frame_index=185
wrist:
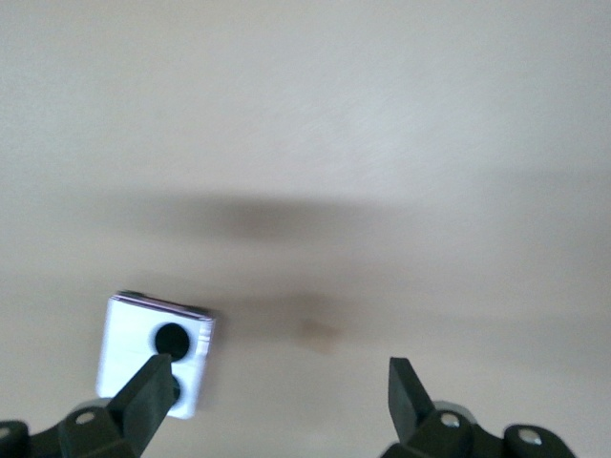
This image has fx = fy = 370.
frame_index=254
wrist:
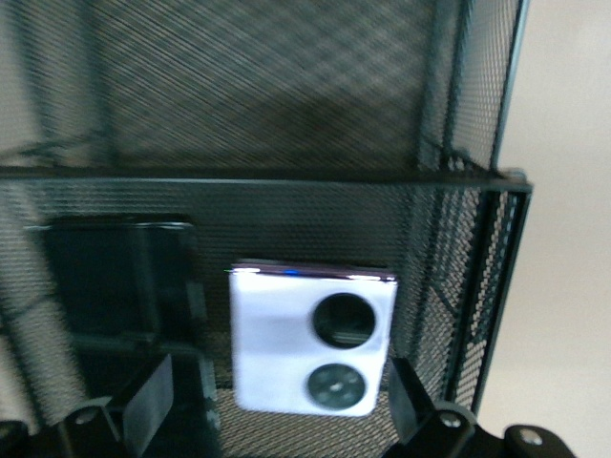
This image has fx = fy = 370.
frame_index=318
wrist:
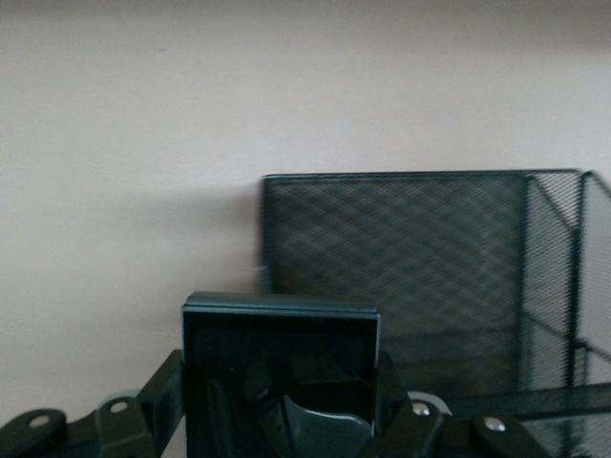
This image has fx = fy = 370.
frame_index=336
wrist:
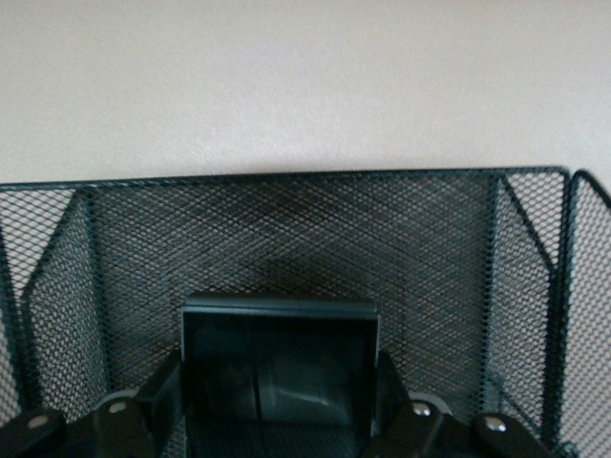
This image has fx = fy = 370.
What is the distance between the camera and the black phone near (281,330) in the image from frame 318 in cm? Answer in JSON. {"result_cm": 13.7}
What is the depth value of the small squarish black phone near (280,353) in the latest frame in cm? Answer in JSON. {"result_cm": 14.0}
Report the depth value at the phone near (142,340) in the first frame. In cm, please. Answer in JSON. {"result_cm": 27.4}
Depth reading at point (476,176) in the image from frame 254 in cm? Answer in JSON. {"result_cm": 14.6}
